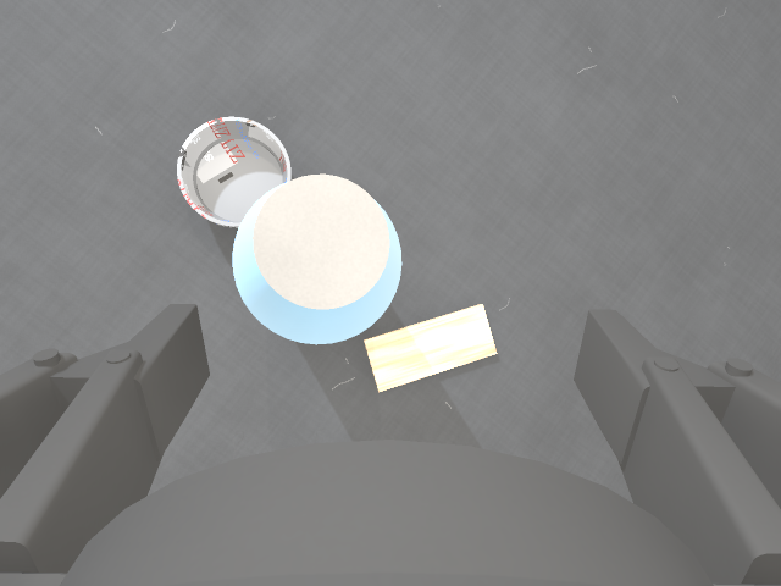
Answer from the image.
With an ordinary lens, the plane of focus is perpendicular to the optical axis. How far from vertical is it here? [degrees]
81
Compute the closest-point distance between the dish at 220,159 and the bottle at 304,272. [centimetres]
1.0
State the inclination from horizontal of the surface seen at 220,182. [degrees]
0
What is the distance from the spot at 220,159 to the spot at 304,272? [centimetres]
17.5
